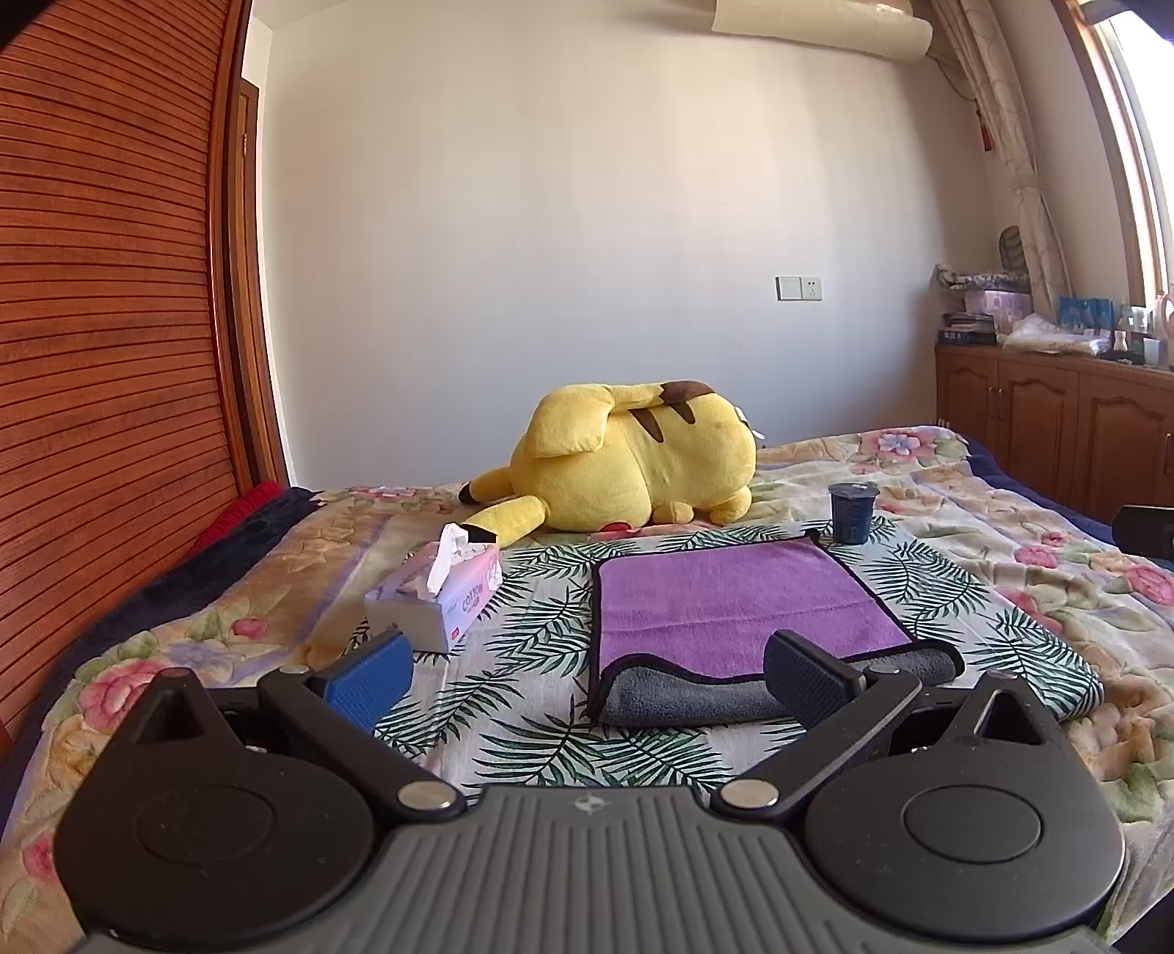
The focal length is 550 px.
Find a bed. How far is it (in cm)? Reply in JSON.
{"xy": [976, 529], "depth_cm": 66.1}
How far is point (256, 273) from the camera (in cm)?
156.8
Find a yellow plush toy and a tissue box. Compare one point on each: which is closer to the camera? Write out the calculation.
Yellow plush toy: at (632, 456), depth ≈ 81.0 cm
Tissue box: at (441, 595), depth ≈ 47.6 cm
Compare the depths: 47.6 < 81.0
Closer: tissue box
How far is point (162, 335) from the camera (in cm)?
62.0
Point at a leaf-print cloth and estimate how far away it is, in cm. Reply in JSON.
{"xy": [544, 624], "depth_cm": 52.1}
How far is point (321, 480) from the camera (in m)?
1.872
